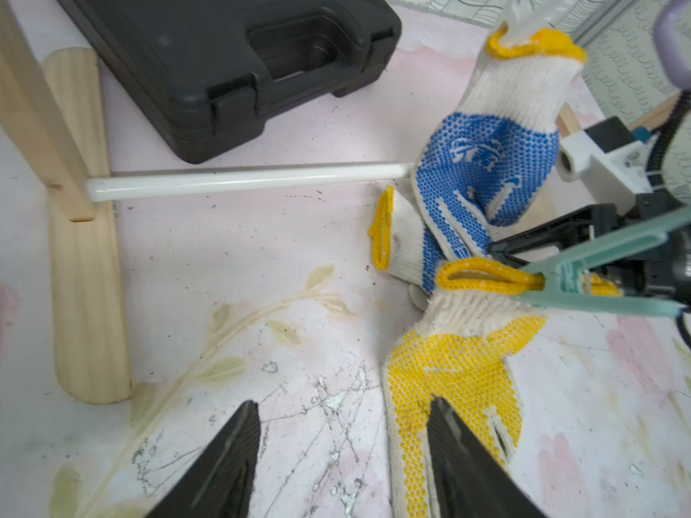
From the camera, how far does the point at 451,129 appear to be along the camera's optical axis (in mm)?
223

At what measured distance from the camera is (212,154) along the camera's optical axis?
0.209 m

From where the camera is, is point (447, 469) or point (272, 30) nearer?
point (447, 469)

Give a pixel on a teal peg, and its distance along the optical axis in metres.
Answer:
(570,277), 0.139 metres

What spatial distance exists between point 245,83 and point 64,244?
13.8 cm

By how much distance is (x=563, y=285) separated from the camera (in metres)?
0.138

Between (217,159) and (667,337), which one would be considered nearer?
(217,159)

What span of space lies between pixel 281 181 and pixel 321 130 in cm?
8.6

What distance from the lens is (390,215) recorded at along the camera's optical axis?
0.243 metres

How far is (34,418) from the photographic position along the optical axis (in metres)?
0.145

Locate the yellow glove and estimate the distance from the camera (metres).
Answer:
[451, 385], 0.223 metres

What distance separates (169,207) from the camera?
0.656 feet

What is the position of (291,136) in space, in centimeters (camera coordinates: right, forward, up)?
(-4.9, 25.8, 10.3)

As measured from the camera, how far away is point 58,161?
0.416 ft

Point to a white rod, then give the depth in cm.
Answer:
(249, 177), 20.5 cm

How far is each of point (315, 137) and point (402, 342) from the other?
185 mm

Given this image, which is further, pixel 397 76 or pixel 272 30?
pixel 397 76

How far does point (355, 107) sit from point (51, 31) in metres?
0.244

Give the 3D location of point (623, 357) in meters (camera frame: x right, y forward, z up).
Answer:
(0.313, 0.331, -0.104)

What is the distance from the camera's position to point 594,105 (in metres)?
0.535
